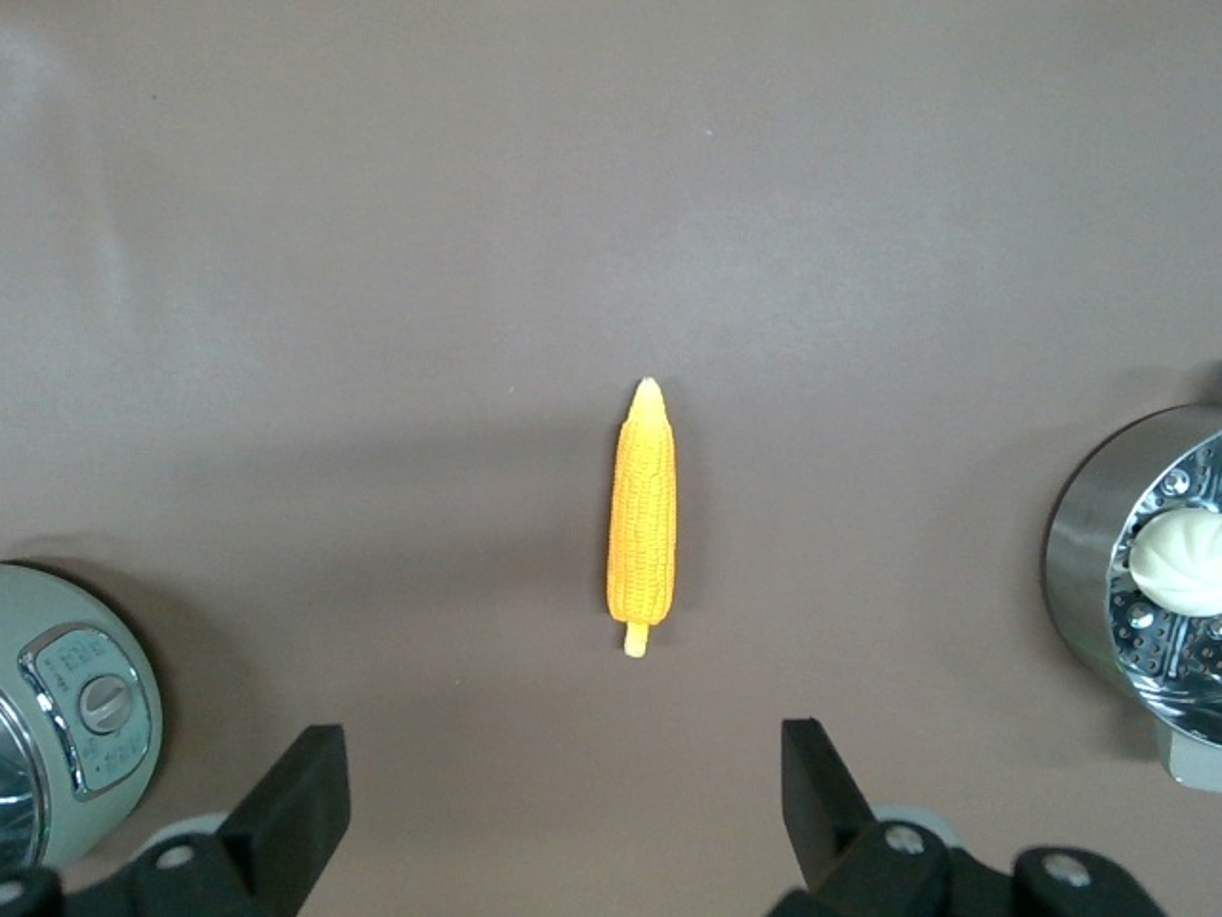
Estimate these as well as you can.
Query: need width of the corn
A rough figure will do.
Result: 2 inches
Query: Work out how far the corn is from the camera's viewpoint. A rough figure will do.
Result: 21 inches
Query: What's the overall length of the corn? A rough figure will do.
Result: 8 inches
